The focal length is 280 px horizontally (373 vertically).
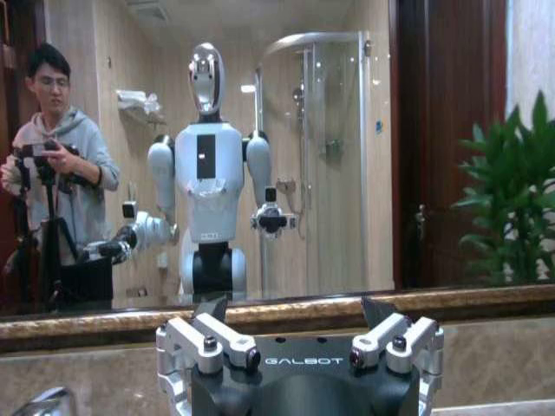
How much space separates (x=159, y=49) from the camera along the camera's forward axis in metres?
2.724

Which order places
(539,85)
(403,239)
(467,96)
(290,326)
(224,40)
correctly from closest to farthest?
1. (290,326)
2. (539,85)
3. (467,96)
4. (403,239)
5. (224,40)

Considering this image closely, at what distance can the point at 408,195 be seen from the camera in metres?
1.579

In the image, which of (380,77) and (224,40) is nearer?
(380,77)

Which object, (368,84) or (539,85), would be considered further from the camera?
(368,84)

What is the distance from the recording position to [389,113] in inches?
68.38

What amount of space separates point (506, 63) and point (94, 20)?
2227mm

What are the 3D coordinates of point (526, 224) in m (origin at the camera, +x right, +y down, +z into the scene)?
(0.569, 0.029, 0.637)

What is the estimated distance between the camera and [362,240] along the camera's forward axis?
6.953 ft

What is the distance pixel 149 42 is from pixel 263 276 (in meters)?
2.000

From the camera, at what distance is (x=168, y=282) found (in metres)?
2.770

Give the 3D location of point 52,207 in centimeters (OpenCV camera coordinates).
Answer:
(-116.1, -0.2, 141.8)

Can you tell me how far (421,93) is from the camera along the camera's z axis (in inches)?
57.91

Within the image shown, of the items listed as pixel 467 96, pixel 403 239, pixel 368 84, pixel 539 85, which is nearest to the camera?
pixel 539 85

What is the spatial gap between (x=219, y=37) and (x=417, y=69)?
6.209 feet

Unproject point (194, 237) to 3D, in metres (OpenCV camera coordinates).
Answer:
(-0.333, 0.083, 1.094)

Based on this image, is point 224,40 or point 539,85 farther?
point 224,40

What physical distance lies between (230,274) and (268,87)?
2.021m

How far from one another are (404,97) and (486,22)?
546 millimetres

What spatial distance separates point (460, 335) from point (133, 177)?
240.5 cm

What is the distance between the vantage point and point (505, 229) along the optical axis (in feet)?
2.206

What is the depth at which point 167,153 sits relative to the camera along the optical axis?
108.1cm

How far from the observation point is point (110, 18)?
2002mm
